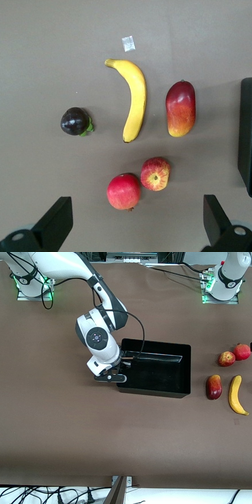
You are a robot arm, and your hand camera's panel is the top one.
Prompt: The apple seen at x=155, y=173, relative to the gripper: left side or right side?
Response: right

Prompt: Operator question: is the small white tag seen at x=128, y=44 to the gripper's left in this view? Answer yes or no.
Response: yes

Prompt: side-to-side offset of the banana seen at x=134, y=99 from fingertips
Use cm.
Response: left: 3.0 cm

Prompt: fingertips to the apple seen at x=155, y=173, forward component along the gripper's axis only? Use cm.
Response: 30.5 cm

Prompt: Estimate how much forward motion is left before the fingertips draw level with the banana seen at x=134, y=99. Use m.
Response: 0.317 m

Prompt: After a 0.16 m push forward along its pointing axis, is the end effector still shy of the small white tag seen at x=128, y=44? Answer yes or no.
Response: yes

